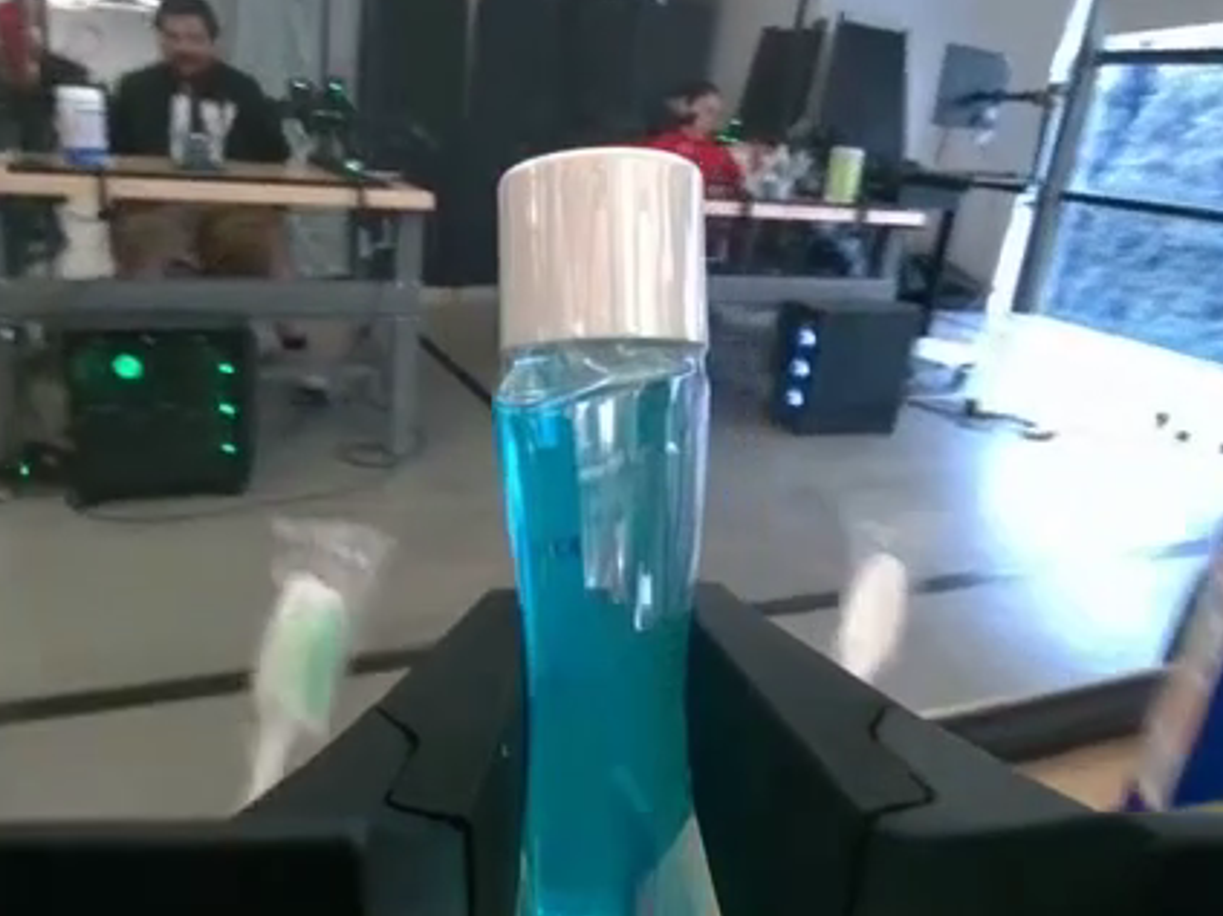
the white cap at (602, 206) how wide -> 2.1 cm
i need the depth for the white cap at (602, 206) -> 9.4 cm
